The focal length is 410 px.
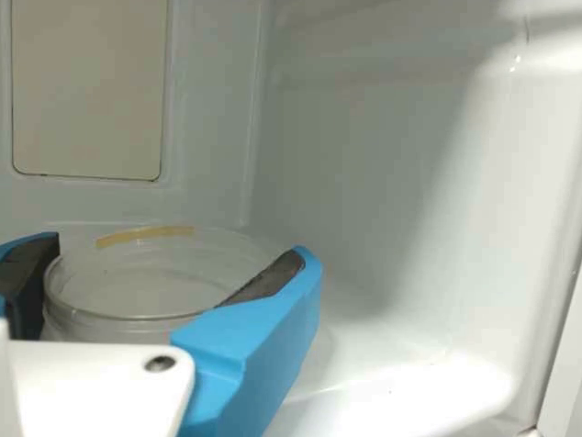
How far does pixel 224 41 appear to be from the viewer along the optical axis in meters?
0.346

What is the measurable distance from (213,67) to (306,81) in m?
0.089

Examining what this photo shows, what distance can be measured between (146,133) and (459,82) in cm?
24.5

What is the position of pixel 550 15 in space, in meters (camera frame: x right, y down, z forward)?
(0.099, -0.077, 0.157)

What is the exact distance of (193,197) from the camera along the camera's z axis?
1.204 feet

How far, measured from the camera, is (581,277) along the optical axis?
156 millimetres

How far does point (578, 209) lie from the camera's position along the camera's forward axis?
0.153 meters

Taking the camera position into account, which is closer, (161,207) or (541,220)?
(541,220)

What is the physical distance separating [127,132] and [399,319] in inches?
9.96

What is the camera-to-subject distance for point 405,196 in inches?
8.72

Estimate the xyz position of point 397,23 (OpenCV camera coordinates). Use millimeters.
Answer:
(58, -108, 229)

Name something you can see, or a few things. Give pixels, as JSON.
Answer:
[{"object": "thin yellow strip", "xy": [145, 236]}]

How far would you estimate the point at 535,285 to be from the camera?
0.161 metres

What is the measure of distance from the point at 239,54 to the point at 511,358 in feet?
0.982

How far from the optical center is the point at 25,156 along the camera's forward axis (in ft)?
1.017

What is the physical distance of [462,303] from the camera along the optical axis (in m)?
0.188

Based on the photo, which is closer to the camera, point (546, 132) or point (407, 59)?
point (546, 132)

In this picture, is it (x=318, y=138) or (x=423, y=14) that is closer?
(x=423, y=14)
